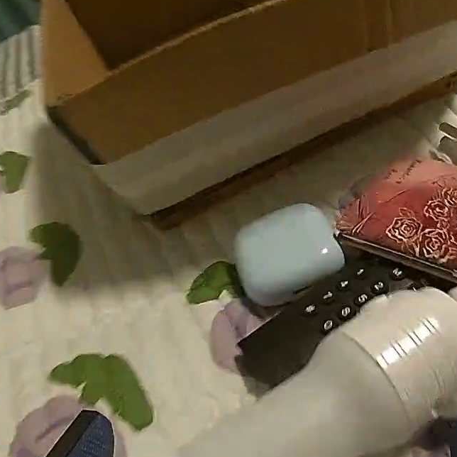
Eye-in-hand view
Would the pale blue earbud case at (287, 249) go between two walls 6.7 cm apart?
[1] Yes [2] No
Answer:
[1] Yes
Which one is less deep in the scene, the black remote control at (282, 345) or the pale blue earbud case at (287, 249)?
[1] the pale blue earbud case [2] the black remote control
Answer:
[2] the black remote control
